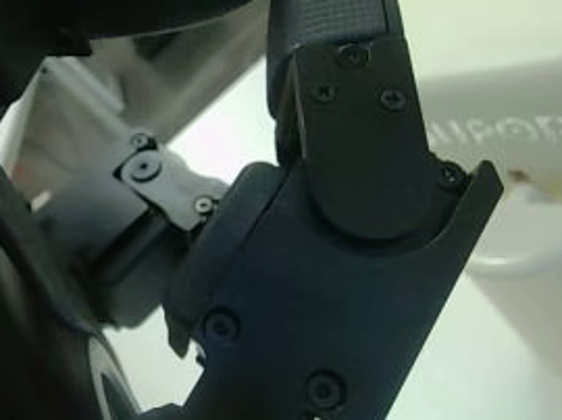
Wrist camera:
Please report how much more distance separates the camera from point column 477, row 346 than from point column 386, row 281. Give it in centimeters. Around 21.9 cm
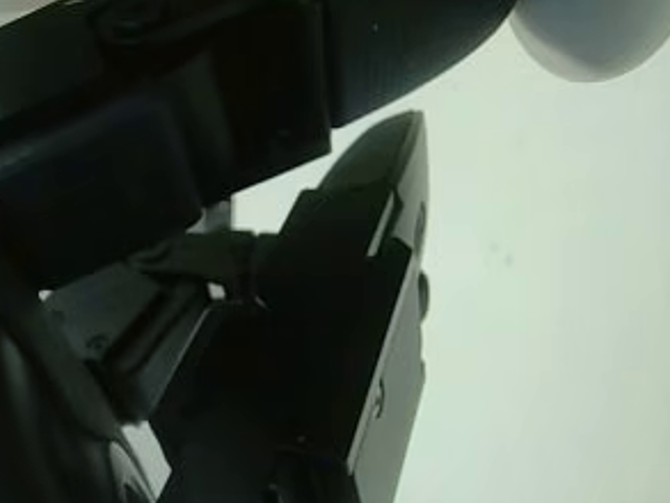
Please report how much more distance separates the camera from point column 545, row 405 than from point column 634, row 270. Give it in centimeters. Around 3.5 cm
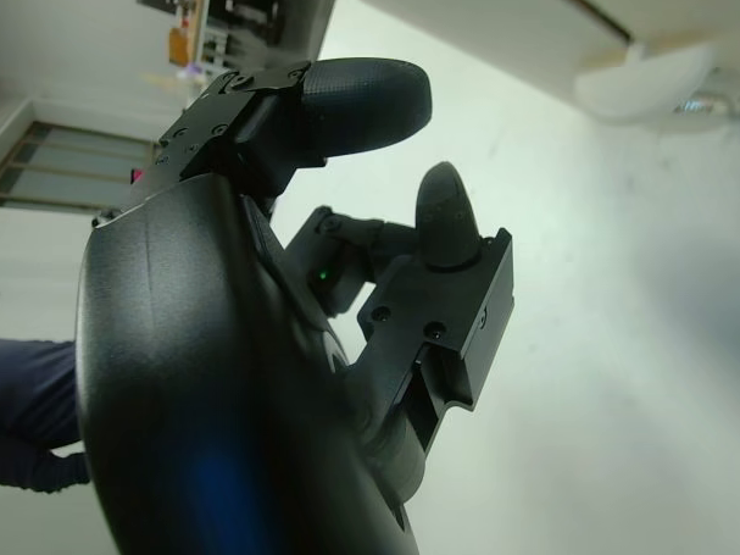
Please report how much more distance separates the camera from point column 109, row 39 than from point column 534, row 210. Give it in centimeters. Around 266.9 cm
